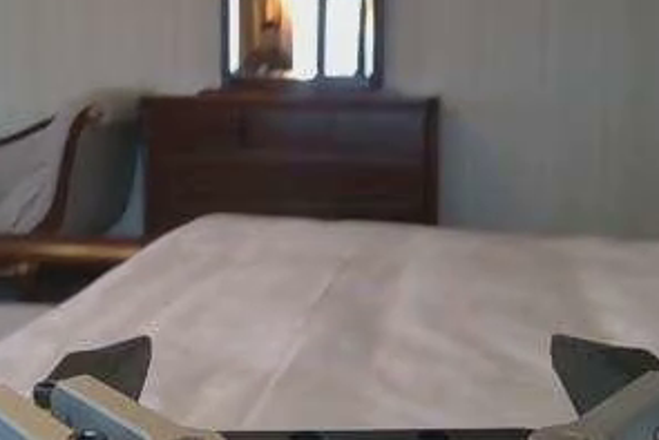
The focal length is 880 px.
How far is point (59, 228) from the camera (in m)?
3.151
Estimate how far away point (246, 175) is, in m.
3.269
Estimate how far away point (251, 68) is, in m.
3.653
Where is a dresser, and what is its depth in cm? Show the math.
Pixel: (253, 152)
Edges: (145, 165), (437, 151)
Apparent span = sqrt((437 - 145)^2 + (165 - 151)^2) = 292 px
True span ≈ 109.0 cm
Distance from the camera = focal length * true span / apparent span = 880 * 109.0 / 292 = 328.5 cm
